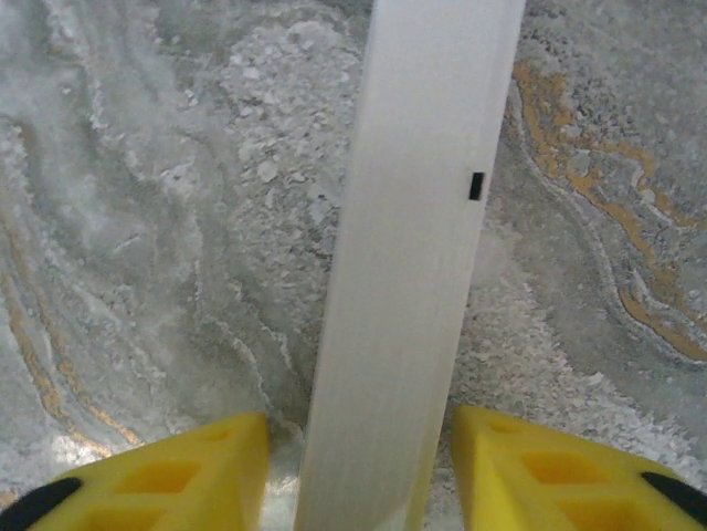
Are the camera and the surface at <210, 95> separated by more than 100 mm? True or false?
false
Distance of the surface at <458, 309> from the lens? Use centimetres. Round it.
7 cm
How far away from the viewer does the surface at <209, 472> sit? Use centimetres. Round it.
7 cm
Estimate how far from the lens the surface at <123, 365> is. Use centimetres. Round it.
9 cm
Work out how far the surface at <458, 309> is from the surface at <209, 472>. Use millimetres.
47 mm
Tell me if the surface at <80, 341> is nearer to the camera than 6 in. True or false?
true
